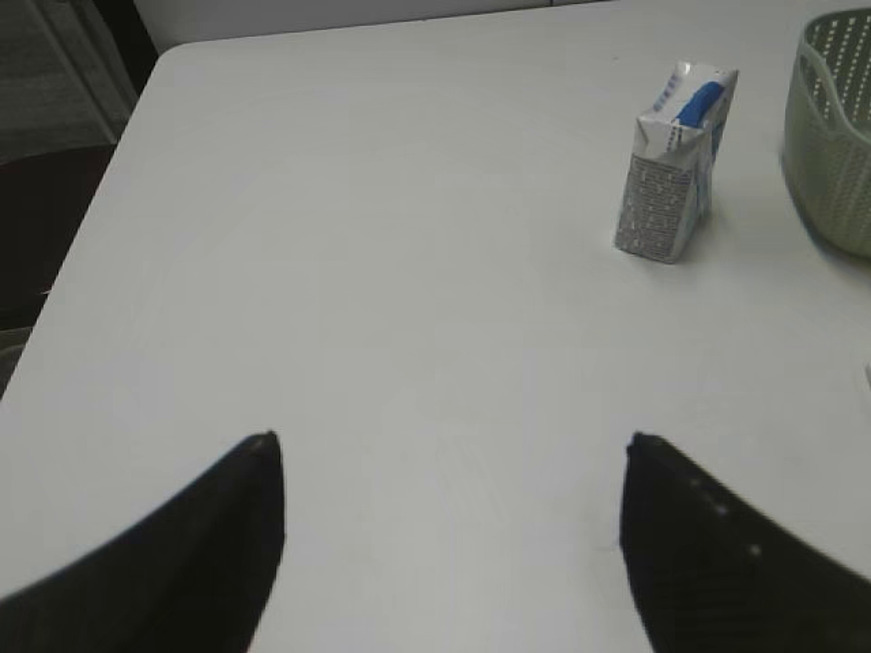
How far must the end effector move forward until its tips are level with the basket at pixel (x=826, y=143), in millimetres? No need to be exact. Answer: 291 mm
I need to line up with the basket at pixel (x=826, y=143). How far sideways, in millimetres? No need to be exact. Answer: 216 mm right
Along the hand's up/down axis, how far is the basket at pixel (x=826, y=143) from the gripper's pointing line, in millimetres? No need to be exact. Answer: 26 mm up
